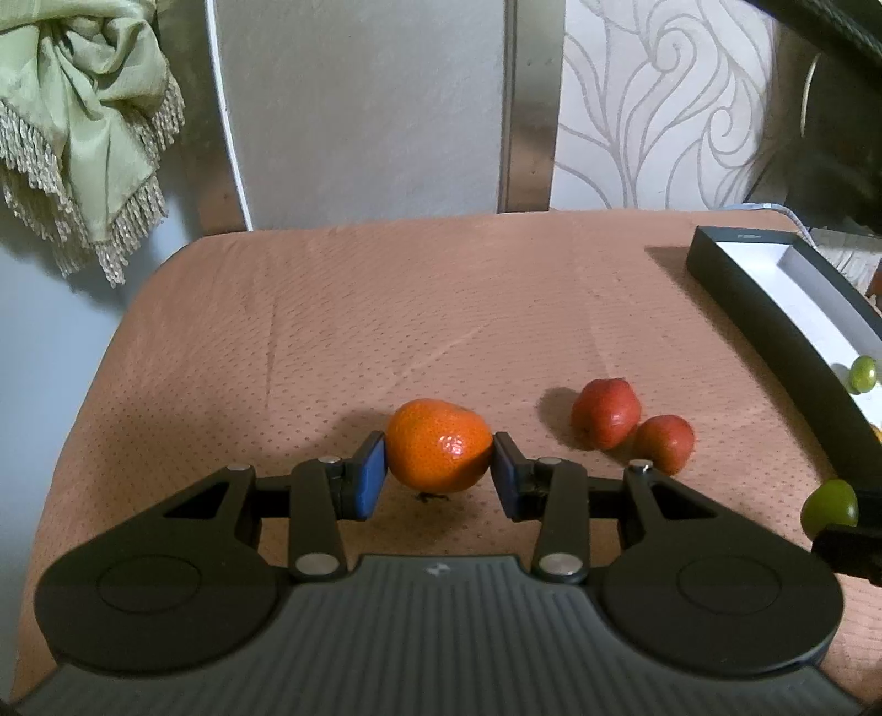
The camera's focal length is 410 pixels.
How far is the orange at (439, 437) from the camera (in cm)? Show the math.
Actual span ~ 3.2 cm
Endpoints: (430, 493), (445, 402)
Span in the image = sqrt((445 - 430)**2 + (493 - 402)**2) = 92 px
Depth = focal length * actual span / span in the image = 410 * 3.2 / 92 = 14.3 cm
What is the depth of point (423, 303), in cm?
28.0
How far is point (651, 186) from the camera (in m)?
0.507
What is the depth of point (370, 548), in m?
0.156
